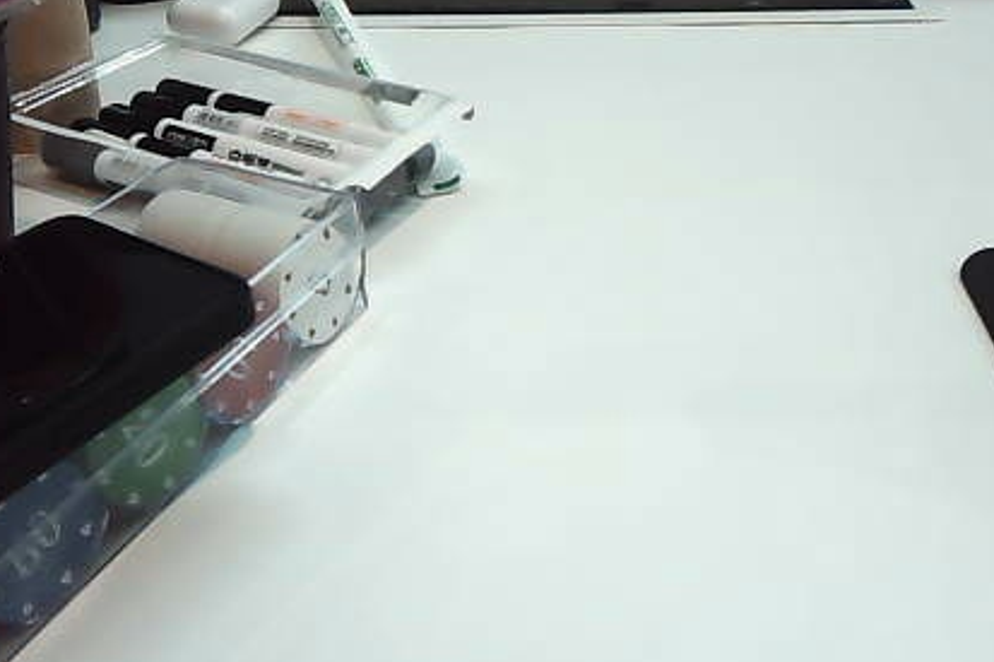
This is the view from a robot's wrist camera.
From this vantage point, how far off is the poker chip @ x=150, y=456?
280 mm.
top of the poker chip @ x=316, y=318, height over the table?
35 mm.
